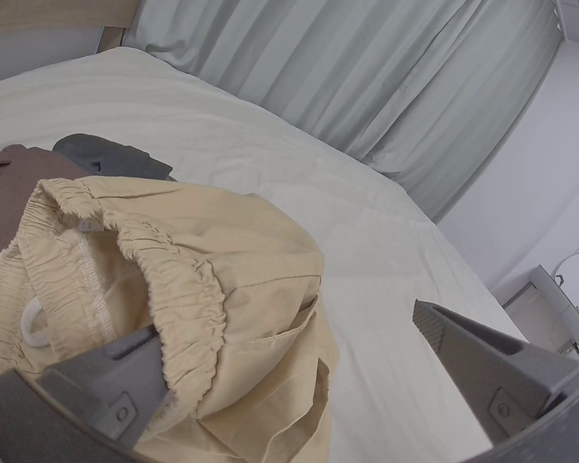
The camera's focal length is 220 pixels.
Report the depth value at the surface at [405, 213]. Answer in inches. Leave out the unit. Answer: 37.4
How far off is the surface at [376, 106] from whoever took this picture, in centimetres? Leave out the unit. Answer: 109.6
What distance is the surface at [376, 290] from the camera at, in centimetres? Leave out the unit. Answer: 37.8
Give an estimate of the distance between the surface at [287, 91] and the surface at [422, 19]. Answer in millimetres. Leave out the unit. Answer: 906
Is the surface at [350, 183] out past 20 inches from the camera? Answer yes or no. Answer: yes
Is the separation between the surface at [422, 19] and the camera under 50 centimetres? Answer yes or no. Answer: no
